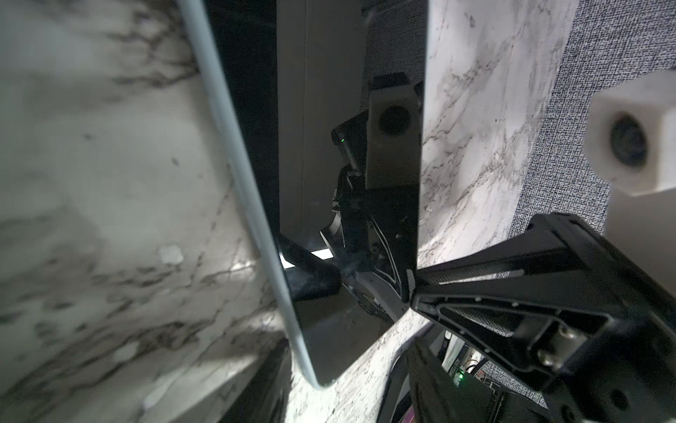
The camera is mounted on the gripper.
i need the depth for the surface at (588, 97)
Give it in centimetres.
Answer: 45.9
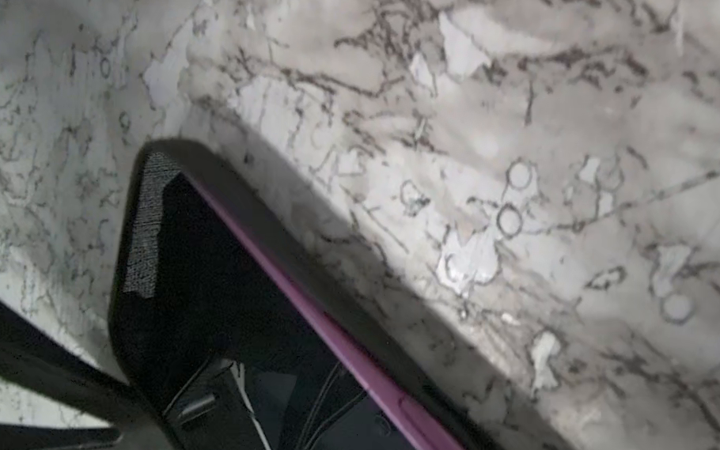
i need the depth for the surface at (495, 196)
Give it in centimetres.
Answer: 9.7
